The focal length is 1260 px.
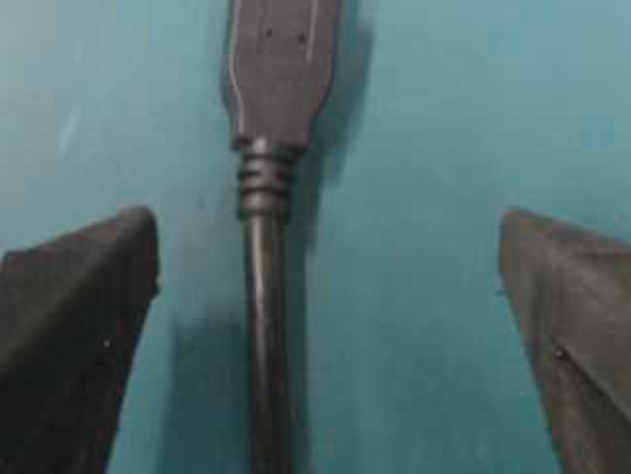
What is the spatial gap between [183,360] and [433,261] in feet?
0.120

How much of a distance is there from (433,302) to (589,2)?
2.12 inches

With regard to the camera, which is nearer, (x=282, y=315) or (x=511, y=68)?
(x=282, y=315)

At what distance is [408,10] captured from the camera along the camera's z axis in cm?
18.8

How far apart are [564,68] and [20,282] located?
0.329 ft

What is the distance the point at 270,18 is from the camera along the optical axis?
167mm

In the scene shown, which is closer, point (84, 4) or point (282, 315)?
point (282, 315)

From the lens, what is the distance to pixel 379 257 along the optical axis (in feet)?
0.567

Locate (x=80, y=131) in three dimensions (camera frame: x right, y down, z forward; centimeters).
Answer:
(-3.3, -1.5, 17.9)

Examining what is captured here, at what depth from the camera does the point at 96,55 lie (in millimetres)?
184

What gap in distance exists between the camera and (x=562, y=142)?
18.0 cm

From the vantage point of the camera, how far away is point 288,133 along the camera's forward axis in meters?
0.164

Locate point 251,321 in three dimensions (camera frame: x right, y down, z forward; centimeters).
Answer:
(-0.8, 1.1, 16.2)

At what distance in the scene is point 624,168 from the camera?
0.179m

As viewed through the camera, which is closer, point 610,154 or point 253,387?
point 253,387

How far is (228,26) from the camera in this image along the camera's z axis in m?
0.166
